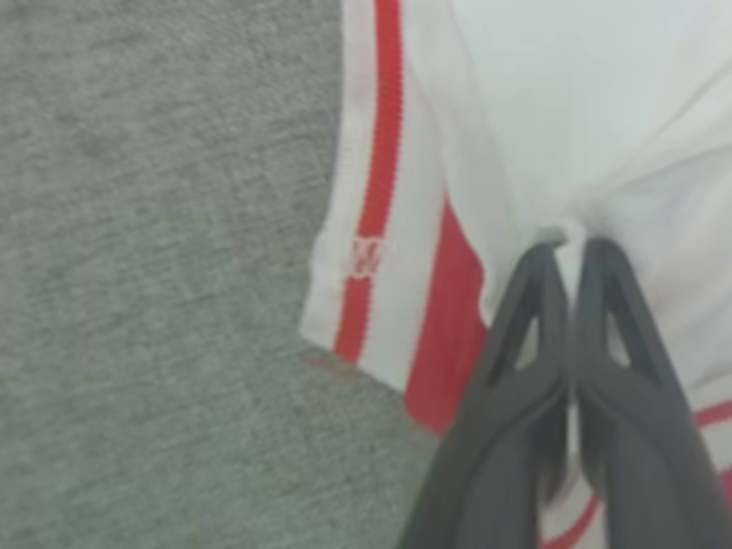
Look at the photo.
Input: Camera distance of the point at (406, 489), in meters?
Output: 0.123
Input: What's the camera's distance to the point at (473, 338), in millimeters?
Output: 116
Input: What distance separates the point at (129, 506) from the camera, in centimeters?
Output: 12.7
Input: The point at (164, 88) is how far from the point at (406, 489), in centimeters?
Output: 6.7
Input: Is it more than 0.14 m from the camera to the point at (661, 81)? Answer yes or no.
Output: No.
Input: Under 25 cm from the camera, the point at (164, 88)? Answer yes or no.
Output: Yes.
